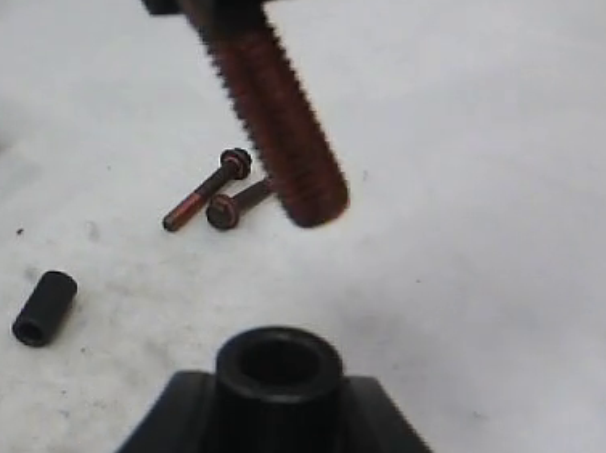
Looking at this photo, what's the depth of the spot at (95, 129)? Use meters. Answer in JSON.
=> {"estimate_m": 0.484}
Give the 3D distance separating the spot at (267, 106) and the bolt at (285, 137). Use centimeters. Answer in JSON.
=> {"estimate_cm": 0.4}
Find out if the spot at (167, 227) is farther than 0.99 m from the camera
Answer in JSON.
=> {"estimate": false}
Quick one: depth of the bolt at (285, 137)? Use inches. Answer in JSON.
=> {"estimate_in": 3.7}
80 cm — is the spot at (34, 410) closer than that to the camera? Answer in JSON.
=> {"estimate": true}
